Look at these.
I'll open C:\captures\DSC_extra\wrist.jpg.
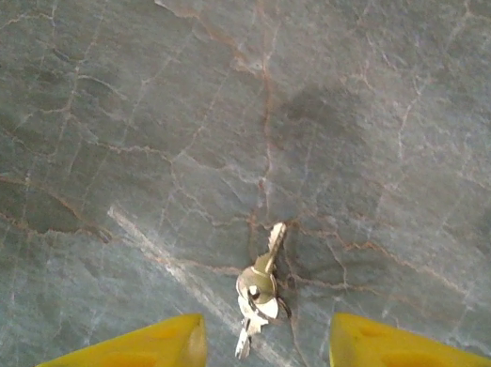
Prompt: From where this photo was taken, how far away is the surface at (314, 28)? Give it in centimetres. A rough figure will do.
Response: 11

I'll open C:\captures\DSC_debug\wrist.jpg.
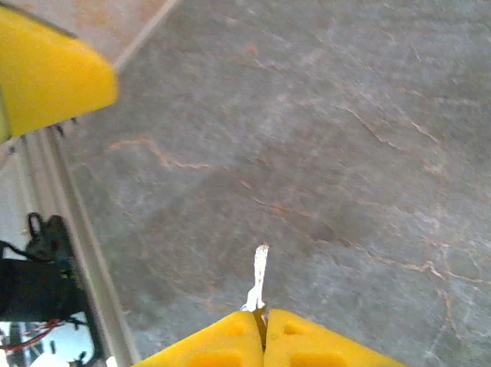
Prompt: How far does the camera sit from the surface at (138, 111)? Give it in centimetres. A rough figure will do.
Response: 46

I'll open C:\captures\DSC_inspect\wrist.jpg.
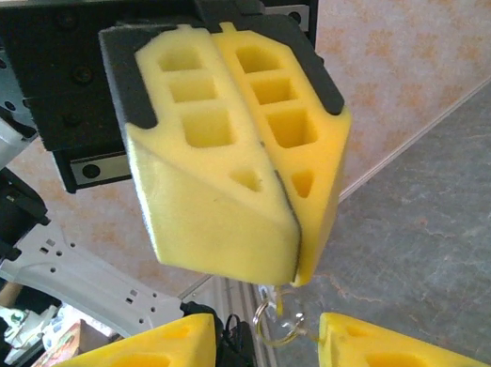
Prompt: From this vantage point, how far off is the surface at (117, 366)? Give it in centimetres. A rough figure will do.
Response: 7

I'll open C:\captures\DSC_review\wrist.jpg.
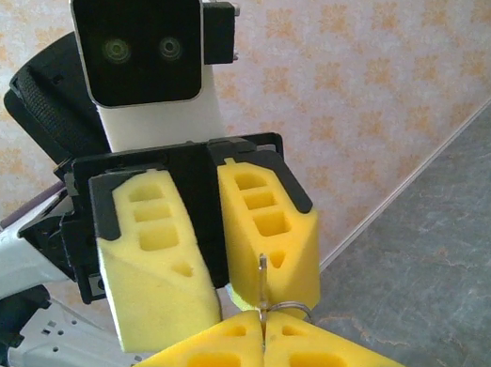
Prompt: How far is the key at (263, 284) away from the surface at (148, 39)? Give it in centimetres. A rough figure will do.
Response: 10

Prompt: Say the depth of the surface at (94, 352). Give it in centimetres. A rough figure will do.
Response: 41

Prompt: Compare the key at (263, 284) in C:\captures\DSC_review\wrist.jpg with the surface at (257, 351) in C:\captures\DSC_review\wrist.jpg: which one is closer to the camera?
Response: surface at (257, 351) in C:\captures\DSC_review\wrist.jpg

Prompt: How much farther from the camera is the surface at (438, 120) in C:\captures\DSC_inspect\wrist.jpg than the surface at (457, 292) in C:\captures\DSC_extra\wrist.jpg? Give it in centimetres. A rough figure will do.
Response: 53

